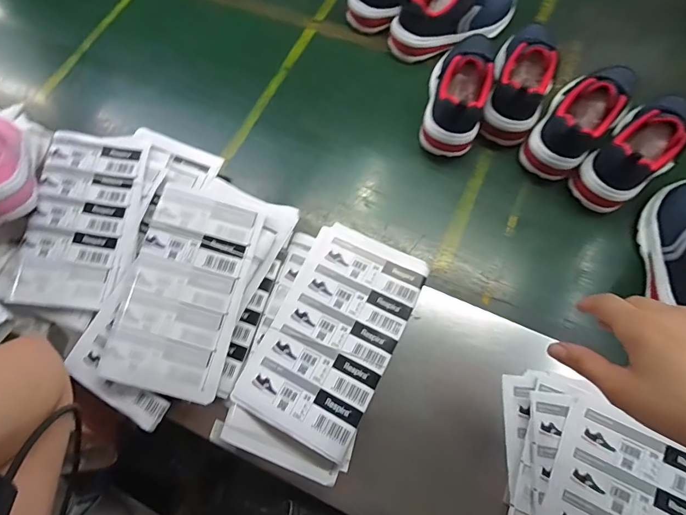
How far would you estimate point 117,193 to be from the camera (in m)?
0.516

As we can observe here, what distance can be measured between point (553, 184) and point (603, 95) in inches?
4.91

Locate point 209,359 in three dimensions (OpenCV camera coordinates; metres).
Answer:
(-0.152, 0.114, 0.440)

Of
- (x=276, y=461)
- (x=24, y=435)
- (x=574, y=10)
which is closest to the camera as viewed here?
(x=24, y=435)

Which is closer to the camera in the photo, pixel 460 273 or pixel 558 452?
pixel 558 452

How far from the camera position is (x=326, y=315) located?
1.552ft

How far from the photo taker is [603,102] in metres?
0.546

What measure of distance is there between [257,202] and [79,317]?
10.34 inches

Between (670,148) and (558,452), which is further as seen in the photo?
(670,148)

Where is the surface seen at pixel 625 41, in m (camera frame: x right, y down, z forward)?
(0.449, -0.347, 0.688)

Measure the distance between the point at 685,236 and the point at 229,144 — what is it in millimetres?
606

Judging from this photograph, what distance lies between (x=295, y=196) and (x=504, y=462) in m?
0.440

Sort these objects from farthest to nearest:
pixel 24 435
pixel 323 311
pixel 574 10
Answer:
pixel 574 10, pixel 323 311, pixel 24 435

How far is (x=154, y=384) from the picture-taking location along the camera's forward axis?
1.390ft

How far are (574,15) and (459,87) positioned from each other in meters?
0.314

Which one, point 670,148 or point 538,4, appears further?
point 538,4

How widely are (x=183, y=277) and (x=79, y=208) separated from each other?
18.6cm

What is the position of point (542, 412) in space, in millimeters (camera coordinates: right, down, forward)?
(208, 164, 446)

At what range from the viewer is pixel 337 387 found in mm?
434

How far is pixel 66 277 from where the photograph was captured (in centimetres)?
47.3

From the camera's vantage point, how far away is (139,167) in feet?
1.741

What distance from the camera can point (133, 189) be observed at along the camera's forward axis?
0.520 meters

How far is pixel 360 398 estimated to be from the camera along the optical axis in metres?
0.429
